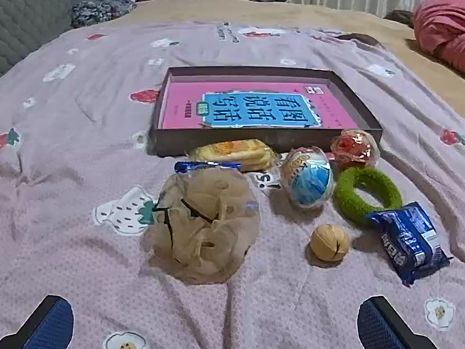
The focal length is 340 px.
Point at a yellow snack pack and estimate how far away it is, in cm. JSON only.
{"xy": [233, 154], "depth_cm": 37.6}
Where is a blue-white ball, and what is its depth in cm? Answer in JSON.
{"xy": [307, 178], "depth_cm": 30.1}
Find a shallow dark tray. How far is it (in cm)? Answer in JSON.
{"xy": [169, 145], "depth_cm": 41.3}
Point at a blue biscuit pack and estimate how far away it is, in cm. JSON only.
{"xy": [409, 244], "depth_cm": 25.0}
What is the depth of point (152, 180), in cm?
36.4
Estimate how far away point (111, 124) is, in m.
0.461
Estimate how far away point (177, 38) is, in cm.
79.6
